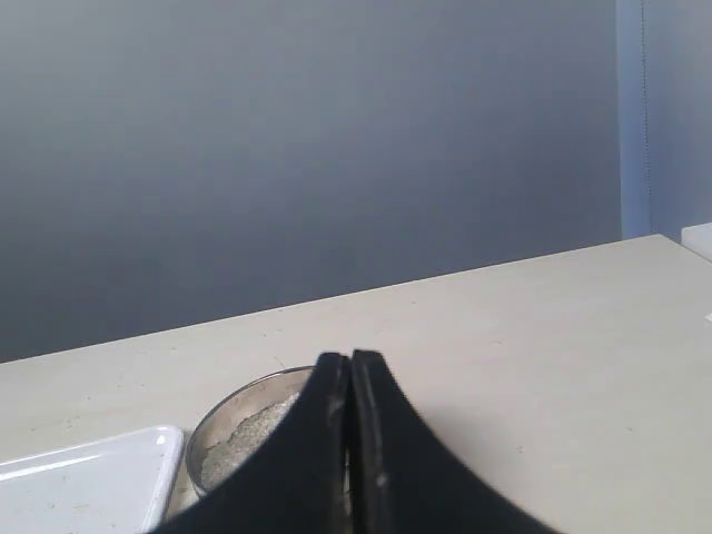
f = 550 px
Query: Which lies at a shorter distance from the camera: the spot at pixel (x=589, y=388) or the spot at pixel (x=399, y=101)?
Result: spot at pixel (x=589, y=388)
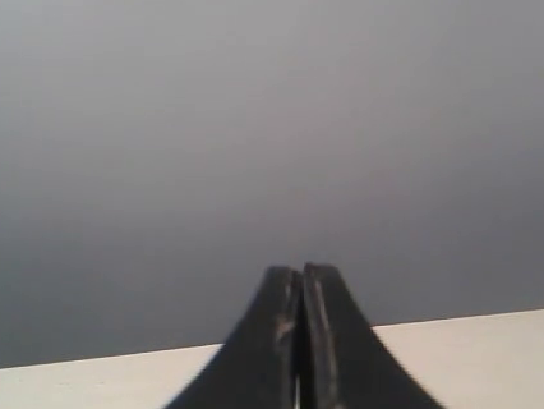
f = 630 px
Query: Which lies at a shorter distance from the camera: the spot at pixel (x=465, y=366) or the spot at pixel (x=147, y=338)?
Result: spot at pixel (x=465, y=366)
